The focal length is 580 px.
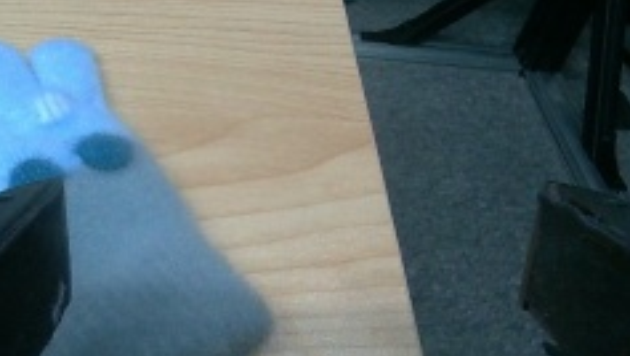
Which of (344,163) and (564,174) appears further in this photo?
(564,174)

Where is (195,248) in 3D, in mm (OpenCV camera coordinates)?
(-26, 15, 124)

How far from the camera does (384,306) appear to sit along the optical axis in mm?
138

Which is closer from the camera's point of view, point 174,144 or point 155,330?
point 155,330

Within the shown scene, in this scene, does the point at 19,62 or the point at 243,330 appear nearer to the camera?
the point at 243,330

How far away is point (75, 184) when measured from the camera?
12.9 centimetres

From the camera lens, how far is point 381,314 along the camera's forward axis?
13.7 centimetres

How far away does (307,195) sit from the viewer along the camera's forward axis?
0.518 ft

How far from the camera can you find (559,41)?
4.261 ft

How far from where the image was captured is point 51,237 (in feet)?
0.273

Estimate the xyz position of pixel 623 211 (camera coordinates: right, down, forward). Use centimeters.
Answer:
(4.2, 0.5, 8.7)

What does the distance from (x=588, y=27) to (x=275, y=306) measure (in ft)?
4.813

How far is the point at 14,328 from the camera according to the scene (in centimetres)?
7.1

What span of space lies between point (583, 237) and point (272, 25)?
152mm

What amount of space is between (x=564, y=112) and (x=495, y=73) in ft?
0.552

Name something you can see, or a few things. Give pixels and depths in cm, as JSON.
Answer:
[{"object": "grey carpet floor", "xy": [501, 134], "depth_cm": 119.4}]

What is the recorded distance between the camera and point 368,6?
143.1 centimetres

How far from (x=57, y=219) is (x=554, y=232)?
75 mm
